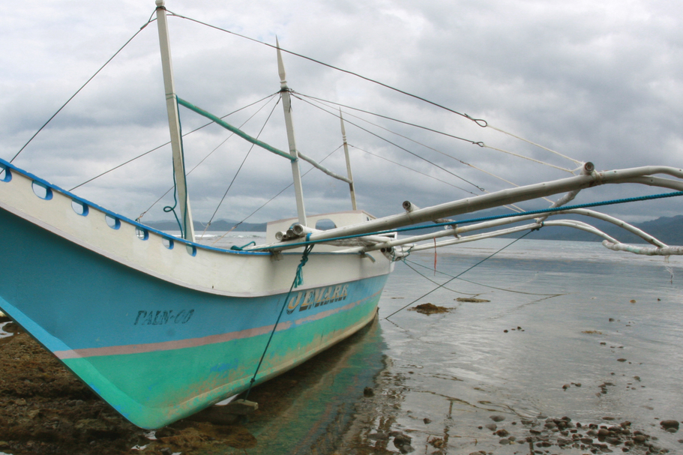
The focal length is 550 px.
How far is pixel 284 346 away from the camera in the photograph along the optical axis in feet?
27.5

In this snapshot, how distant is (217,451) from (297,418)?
165cm

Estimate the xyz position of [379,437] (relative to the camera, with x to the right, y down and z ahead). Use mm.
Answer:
(432, 2459, 6373)

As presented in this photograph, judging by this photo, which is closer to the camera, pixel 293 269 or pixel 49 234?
pixel 49 234

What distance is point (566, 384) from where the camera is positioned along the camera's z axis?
376 inches

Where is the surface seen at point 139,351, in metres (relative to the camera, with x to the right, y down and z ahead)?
(-2.04, 1.25, 5.29)

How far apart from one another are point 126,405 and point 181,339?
91 centimetres

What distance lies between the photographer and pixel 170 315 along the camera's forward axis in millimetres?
5534

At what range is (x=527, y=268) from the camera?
44.8 meters

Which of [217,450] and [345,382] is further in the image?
[345,382]

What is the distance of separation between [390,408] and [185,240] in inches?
155

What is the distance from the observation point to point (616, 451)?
6.38m

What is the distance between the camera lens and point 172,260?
5.42 m

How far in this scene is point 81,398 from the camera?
6.46 metres

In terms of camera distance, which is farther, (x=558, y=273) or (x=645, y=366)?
(x=558, y=273)

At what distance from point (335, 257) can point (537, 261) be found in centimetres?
4882

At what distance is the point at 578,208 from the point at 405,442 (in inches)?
119

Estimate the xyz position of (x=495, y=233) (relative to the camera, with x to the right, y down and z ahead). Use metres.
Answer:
(3.12, 0.18, 12.08)

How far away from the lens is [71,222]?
4.42m

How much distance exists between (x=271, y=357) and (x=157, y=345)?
2.73 metres

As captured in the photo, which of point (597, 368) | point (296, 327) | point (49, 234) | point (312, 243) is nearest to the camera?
point (49, 234)

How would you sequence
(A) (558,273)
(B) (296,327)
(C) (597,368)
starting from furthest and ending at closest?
(A) (558,273), (C) (597,368), (B) (296,327)

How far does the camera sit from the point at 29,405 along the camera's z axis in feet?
19.7
